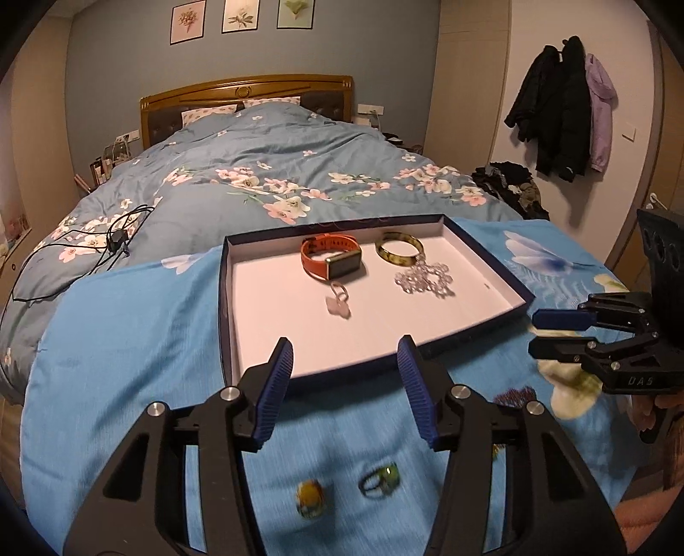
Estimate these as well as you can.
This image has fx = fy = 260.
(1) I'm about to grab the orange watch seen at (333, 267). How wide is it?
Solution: Approx. 0.062 m.
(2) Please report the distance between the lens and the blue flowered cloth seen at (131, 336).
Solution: Approx. 0.182 m.
